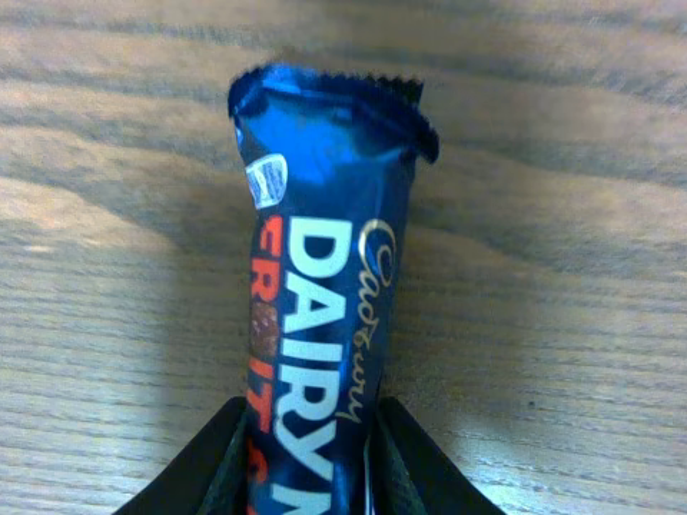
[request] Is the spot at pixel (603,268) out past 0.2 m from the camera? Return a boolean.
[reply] False
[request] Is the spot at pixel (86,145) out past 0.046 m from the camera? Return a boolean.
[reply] True
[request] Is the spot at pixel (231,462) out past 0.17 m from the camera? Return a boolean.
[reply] False
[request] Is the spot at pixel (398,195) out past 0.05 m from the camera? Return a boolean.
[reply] True
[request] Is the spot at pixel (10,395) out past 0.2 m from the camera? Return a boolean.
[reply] False
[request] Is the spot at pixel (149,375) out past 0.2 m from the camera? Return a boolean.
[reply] False
